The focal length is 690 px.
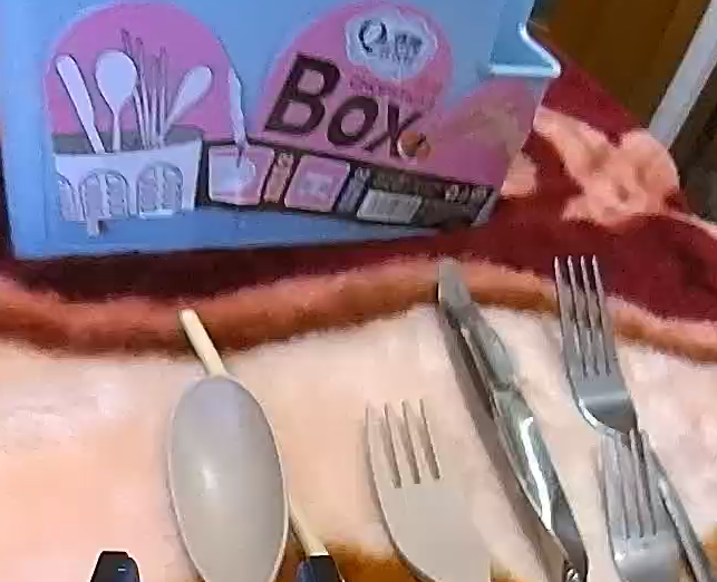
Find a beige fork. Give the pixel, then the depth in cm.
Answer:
[435, 514], 17.2 cm

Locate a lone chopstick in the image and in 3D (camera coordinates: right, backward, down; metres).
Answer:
(207, 349), at (-0.041, -0.183, 0.016)

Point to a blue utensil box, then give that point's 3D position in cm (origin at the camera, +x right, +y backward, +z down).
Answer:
(262,68), at (-2.4, -18.4, -6.2)

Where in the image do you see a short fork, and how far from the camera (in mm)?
[641, 525], 191 mm

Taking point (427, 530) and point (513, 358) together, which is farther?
point (513, 358)

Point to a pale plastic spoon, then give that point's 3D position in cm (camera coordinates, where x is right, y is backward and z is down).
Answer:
(234, 514), at (-2.8, -14.9, 5.1)

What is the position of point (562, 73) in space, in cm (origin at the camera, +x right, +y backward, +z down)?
(14.2, -44.0, -14.9)

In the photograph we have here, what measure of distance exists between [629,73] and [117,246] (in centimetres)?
150.4

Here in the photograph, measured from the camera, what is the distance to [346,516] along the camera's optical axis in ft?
0.542

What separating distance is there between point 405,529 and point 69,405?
0.301 feet

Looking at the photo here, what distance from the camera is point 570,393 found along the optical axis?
22.2 centimetres

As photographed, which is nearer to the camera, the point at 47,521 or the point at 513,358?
the point at 47,521

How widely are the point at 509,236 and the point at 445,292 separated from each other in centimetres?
6.1

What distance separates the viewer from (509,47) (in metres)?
0.260

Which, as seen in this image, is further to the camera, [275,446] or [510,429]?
[510,429]

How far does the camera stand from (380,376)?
200mm

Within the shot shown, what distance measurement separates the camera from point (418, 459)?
0.183m

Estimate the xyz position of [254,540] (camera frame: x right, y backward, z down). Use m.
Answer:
(-0.022, -0.145, 0.055)

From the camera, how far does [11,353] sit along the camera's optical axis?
16.8 centimetres

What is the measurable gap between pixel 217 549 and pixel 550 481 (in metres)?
0.100

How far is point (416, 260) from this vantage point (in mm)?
245

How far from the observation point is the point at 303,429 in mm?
180
